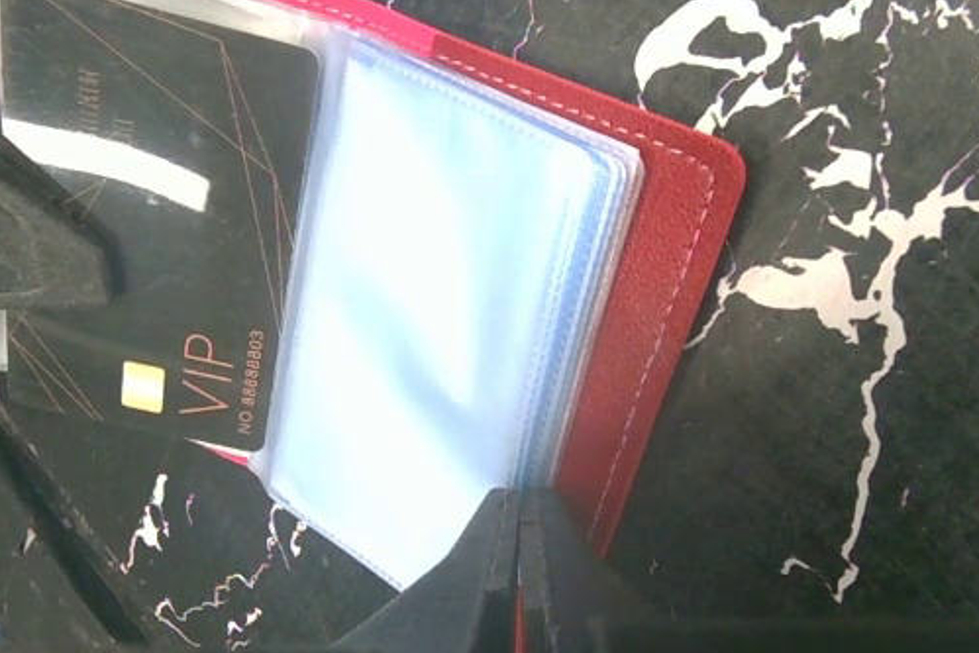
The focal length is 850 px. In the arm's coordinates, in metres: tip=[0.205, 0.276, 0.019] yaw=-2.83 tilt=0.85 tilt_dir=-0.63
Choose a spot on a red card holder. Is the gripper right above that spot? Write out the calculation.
Red card holder: at (693, 165)
Where the gripper would land: (544, 491)
Gap right in the image ≈ 0.029 m
Gap up in the image ≈ 0.057 m
Image right, in the arm's axes = (cos(yaw), sin(yaw)) = (cos(-2.83), sin(-2.83)) = (-0.952, -0.307)
Image up, in the arm's axes = (-sin(yaw), cos(yaw)) = (0.307, -0.952)
Move = gap right × image right + gap up × image up = 0.029 × (-0.952, -0.307) + 0.057 × (0.307, -0.952) = (-0.010, -0.063) m
Goal = tip + move = (0.205, 0.276) + (-0.010, -0.063) = (0.195, 0.213) m
Length of the move = √((-0.010)² + (-0.063)²) = 0.064 m
Lined up (within 0.02 m)? 0.064 ≥ 0.02, so no
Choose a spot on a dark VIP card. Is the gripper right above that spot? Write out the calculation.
Dark VIP card: at (157, 100)
Where the gripper would land: (544, 491)
Gap right in the image ≈ -0.067 m
Gap up in the image ≈ 0.070 m
Image right, in the arm's axes = (cos(yaw), sin(yaw)) = (cos(-2.83), sin(-2.83)) = (-0.952, -0.307)
Image up, in the arm's axes = (-sin(yaw), cos(yaw)) = (0.307, -0.952)
Move = gap right × image right + gap up × image up = -0.067 × (-0.952, -0.307) + 0.070 × (0.307, -0.952) = (0.085, -0.046) m
Goal = tip + move = (0.205, 0.276) + (0.085, -0.046) = (0.290, 0.230) m
Length of the move = √(0.085² + (-0.046)²) = 0.097 m
Lined up (within 0.02 m)? 0.097 ≥ 0.02, so no
